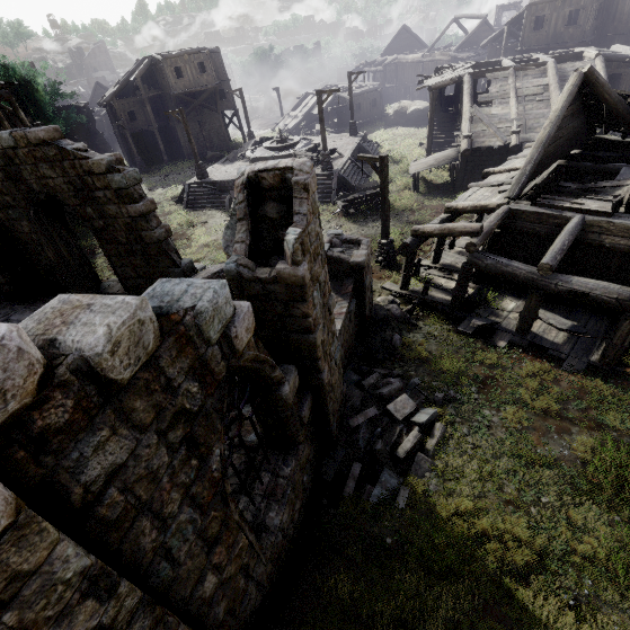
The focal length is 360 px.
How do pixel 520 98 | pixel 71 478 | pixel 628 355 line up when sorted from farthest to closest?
pixel 520 98 → pixel 628 355 → pixel 71 478

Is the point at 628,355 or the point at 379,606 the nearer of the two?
the point at 379,606

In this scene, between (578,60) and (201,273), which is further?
(578,60)

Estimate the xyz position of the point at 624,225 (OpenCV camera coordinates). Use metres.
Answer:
(8.81, -2.52, 10.28)

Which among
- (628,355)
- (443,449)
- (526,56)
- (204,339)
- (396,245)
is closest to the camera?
(204,339)

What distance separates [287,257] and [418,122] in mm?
41087

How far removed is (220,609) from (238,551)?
0.58 metres

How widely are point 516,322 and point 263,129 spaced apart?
185ft

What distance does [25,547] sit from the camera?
1.68 m

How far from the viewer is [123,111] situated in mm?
38110

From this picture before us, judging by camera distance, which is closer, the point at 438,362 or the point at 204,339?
the point at 204,339

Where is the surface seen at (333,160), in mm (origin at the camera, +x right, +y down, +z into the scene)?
(1362, -11532, 27376)

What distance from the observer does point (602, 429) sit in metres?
8.39

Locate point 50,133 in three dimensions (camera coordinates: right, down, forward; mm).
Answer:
(-8131, -5559, 11296)

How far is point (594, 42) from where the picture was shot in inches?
1129

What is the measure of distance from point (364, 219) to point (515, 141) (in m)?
9.18

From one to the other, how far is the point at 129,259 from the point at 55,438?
1271cm

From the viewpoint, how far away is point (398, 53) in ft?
174

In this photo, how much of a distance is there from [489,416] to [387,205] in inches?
385

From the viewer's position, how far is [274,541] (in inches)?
219

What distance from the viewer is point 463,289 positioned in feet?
40.8

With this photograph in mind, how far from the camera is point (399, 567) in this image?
6130 mm

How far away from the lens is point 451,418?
9.12m
